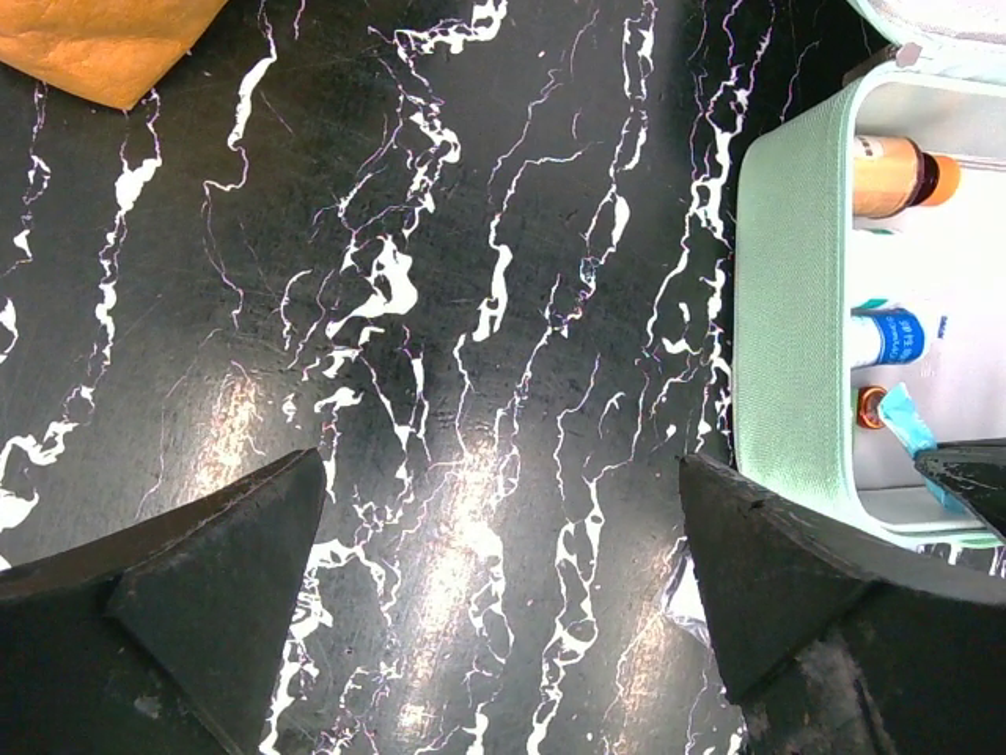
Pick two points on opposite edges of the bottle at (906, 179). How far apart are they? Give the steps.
Real span ≈ 3.6 cm
Edge pixels: (906, 139), (906, 206)
Span in the image = 206 - 139 = 67 px
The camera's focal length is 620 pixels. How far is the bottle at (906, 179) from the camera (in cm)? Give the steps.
Depth = focal length · real span / span in the image = 620 · 3.6 / 67 = 33.3 cm
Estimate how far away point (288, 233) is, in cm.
29.7
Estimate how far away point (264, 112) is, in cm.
29.4
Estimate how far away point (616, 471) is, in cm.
34.0
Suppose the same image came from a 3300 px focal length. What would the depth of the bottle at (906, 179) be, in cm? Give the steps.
Depth = focal length · real span / span in the image = 3300 · 3.6 / 67 = 177.3 cm
